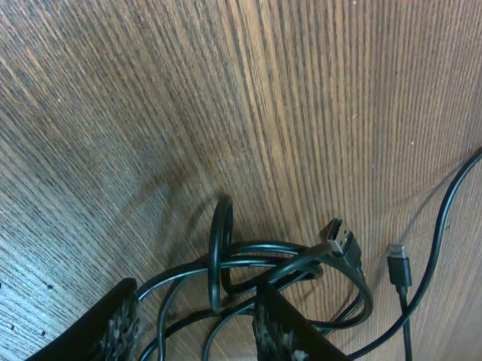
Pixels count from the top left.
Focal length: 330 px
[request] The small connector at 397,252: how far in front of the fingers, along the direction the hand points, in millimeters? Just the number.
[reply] 79
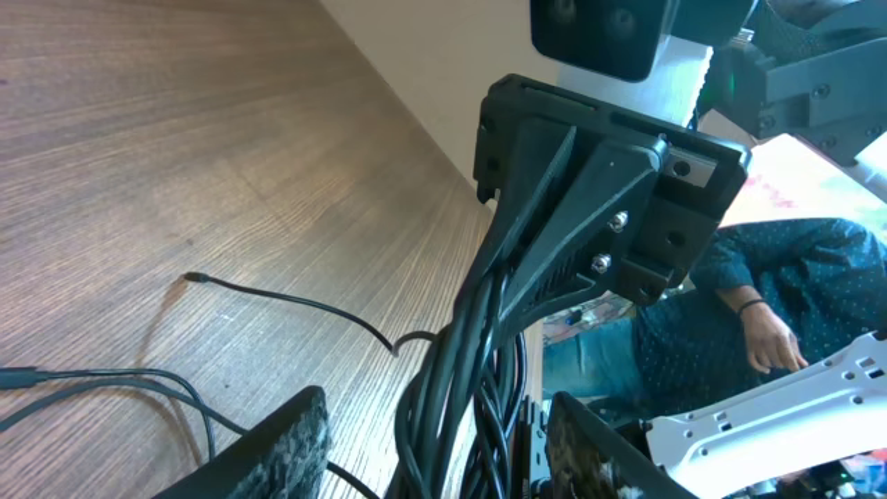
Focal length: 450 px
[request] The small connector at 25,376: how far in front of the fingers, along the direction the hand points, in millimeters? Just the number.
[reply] 102
